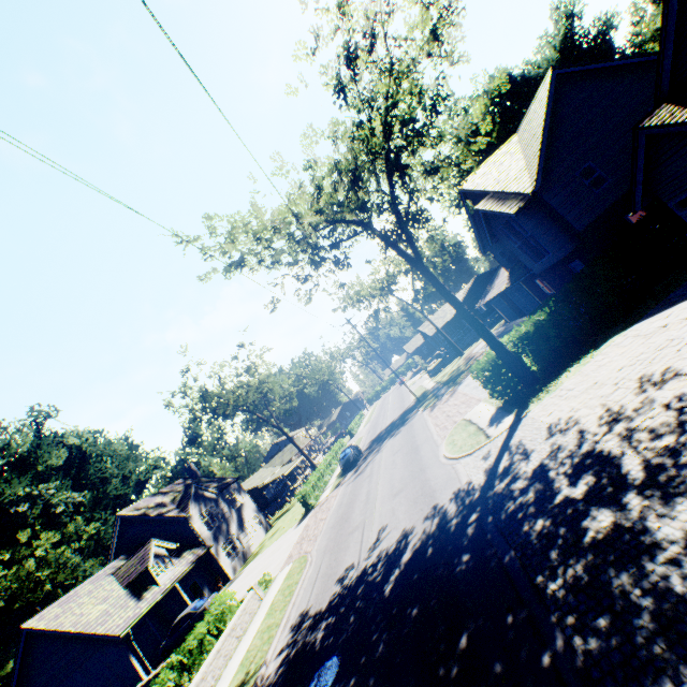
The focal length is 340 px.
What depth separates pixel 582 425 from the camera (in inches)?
380

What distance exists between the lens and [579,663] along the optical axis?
4.68m

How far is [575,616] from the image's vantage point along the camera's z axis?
5.25m

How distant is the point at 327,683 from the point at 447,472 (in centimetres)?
794

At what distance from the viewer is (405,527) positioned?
41.4ft

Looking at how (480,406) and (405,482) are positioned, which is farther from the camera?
(480,406)

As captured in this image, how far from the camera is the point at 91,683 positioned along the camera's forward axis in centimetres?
2131

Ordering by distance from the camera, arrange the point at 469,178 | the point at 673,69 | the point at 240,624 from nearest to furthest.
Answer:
the point at 673,69, the point at 240,624, the point at 469,178

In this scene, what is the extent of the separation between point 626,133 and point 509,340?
556 inches

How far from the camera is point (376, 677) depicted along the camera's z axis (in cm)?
732

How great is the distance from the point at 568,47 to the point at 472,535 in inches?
2296

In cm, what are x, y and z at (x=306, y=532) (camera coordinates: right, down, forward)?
(-257, 1316, 2386)

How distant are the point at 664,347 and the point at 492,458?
6036mm

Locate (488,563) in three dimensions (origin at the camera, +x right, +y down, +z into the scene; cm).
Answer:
(327, 493, 771)

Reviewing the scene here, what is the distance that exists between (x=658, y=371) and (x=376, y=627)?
9.98 metres

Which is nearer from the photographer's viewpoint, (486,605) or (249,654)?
(486,605)

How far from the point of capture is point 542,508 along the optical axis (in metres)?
7.83

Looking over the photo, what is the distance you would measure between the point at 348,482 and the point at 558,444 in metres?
21.2

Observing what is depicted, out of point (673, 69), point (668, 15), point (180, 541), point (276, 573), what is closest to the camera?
point (668, 15)

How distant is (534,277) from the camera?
2631cm

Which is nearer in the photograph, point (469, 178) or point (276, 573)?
point (276, 573)

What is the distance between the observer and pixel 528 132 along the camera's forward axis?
70.6 ft

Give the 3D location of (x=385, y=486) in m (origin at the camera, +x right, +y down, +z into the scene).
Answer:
(2.35, 7.95, 19.05)
